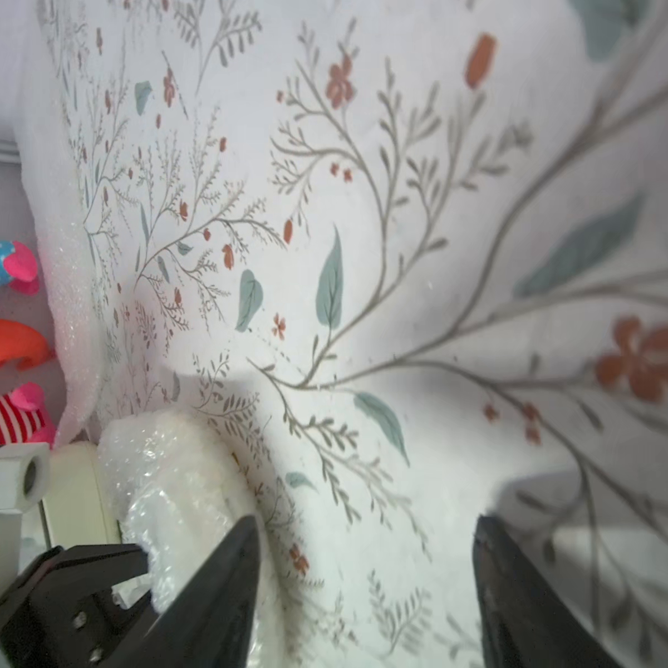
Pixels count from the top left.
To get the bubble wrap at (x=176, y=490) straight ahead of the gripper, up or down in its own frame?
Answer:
It's down in the gripper's frame.
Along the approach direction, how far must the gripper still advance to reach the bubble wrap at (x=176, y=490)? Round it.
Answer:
I'd say 0.06 m.
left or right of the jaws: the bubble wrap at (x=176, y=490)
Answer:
That's left.
